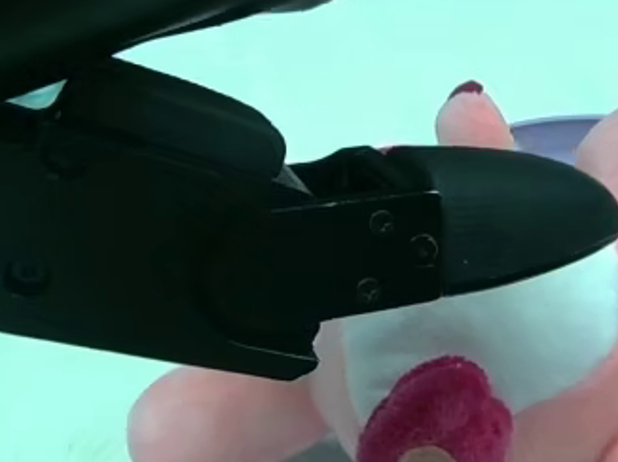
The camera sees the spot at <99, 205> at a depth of 3.7 in.
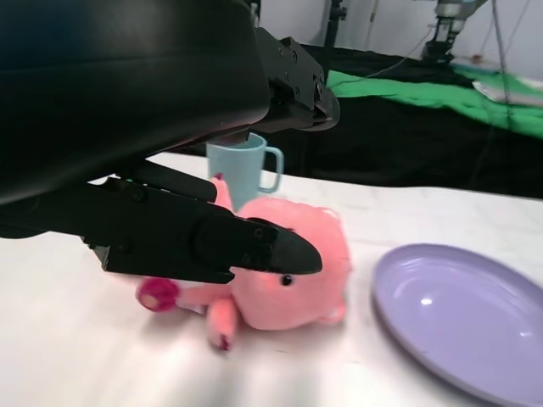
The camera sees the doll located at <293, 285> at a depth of 10.6 in.
